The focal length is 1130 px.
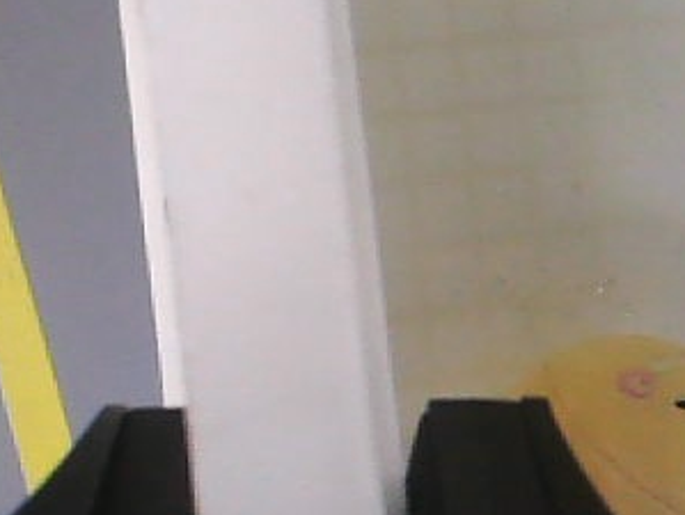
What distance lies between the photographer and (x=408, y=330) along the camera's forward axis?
387 millimetres

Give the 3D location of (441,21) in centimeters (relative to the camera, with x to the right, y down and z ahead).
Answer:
(3.4, -8.2, 39.1)

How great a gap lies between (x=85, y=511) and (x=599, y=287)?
311 mm

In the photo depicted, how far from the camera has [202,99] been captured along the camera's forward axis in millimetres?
86

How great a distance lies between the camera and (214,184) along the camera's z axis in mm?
85

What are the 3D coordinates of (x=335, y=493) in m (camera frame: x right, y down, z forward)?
(-0.001, 0.017, 0.082)

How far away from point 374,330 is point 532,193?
1.004ft

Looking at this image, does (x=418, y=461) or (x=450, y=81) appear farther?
(x=450, y=81)

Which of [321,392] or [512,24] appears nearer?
[321,392]

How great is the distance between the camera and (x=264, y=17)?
0.087 m

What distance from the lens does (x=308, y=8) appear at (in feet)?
0.284

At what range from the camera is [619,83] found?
0.386 meters

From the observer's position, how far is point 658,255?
0.384 metres

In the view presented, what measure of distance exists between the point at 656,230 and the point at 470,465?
30.4 cm

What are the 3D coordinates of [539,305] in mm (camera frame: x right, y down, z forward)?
(66, 16, 382)

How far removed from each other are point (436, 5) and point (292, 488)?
0.329 meters

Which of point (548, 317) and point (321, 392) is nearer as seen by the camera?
point (321, 392)

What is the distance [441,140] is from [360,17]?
5.6cm

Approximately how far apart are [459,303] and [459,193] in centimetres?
3.7

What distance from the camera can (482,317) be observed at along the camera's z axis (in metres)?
0.381

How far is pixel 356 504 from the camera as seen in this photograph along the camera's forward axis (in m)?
0.082
